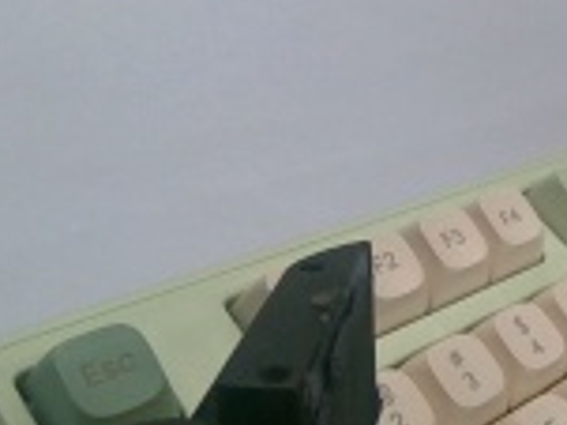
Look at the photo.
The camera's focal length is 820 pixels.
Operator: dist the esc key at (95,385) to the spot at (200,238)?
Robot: Approximately 8.6 centimeters.
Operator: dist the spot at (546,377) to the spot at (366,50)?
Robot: Approximately 17.1 centimeters.
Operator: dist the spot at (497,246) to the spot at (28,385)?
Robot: Approximately 9.6 centimeters.
